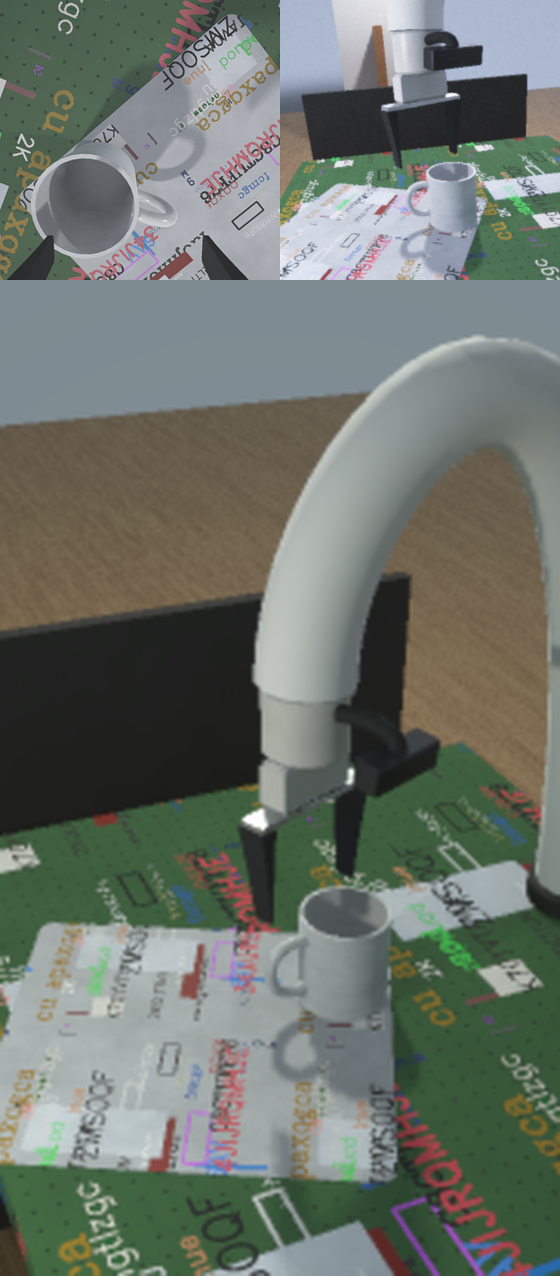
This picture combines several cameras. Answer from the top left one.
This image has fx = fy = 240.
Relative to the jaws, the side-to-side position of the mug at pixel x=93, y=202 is 3.6 cm to the left.
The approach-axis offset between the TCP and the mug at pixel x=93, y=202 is 9.7 cm.
